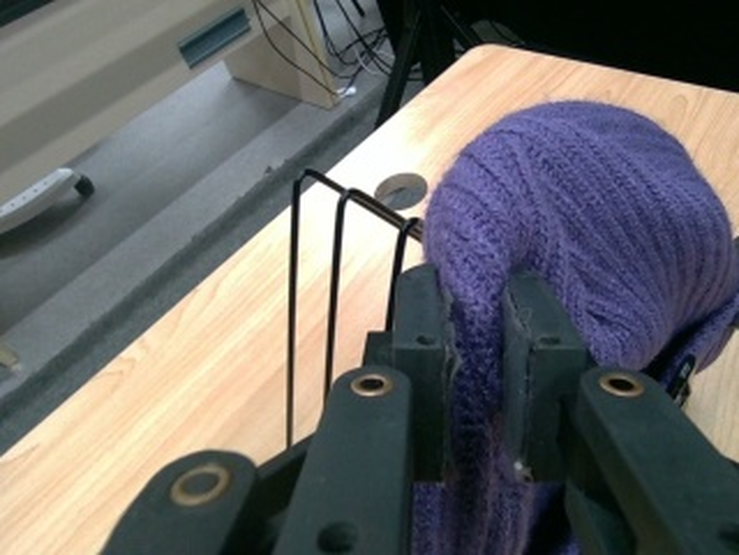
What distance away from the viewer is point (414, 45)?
1.339 meters

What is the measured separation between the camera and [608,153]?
0.362ft

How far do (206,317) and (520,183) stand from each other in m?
0.352

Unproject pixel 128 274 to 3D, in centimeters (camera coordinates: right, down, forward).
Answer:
(-62.6, -0.9, 137.1)

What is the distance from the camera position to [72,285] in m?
1.397

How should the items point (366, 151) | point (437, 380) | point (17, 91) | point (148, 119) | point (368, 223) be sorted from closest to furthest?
point (437, 380), point (368, 223), point (366, 151), point (17, 91), point (148, 119)

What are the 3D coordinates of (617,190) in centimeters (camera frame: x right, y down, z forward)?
(5.7, -2.0, 10.9)

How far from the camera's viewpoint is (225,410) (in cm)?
35.6

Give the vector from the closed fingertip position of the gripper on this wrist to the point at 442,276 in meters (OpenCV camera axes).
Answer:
(-0.005, -0.008, -0.010)

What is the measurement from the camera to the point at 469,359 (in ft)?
0.303

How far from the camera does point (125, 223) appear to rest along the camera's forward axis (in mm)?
1510

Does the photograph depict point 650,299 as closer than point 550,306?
No

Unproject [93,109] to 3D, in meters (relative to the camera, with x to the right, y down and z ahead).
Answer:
(-0.613, -0.375, 1.177)

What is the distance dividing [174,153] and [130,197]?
0.205 metres

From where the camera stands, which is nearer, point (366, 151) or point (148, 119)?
point (366, 151)

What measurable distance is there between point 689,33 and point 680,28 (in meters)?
0.024

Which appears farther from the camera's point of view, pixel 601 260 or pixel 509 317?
pixel 601 260

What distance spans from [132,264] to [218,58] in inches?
22.93

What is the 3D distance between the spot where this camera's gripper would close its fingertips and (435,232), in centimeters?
1.8

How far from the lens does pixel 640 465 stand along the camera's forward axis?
0.172ft

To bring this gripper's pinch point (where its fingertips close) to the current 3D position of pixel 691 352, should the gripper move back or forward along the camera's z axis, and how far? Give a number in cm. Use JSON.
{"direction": "forward", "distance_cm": 6.4}

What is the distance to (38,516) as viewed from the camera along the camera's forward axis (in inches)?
13.53

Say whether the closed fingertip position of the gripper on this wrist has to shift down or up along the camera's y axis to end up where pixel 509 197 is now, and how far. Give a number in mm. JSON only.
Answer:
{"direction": "up", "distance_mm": 24}

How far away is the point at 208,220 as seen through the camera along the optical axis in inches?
55.97

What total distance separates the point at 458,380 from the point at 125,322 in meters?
1.325

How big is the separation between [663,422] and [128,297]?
1.414 m

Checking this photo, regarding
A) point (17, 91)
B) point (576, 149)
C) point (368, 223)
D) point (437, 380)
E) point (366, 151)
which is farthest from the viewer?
point (17, 91)
